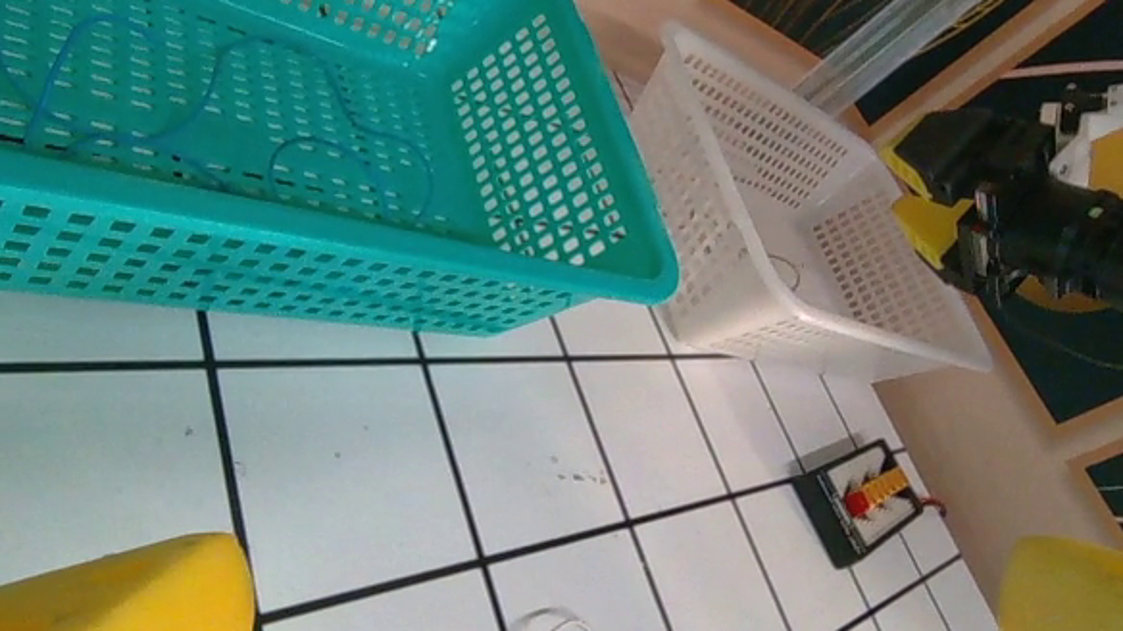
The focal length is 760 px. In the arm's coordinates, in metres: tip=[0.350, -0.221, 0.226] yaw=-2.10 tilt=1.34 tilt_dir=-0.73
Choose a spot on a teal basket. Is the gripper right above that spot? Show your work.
Teal basket: pixel (304, 91)
Spot straight below the gripper: below the image
Offset right in the image ≈ -0.052 m
Offset up in the image ≈ 0.330 m
Image right, in the arm's axes = (cos(yaw), sin(yaw)) = (cos(-2.10), sin(-2.10)) = (-0.505, -0.863)
Image up, in the arm's axes = (-sin(yaw), cos(yaw)) = (0.863, -0.505)
Move = offset right · image right + offset up · image up = -0.052 · (-0.505, -0.863) + 0.330 · (0.863, -0.505) = (0.311, -0.122) m
Target = tip + move = (0.350, -0.221) + (0.311, -0.122) = (0.661, -0.343) m
Distance to move = √(0.311² + (-0.122)²) = 0.334 m
Lined up (within 0.02 m)? 0.334 ≥ 0.02, so no
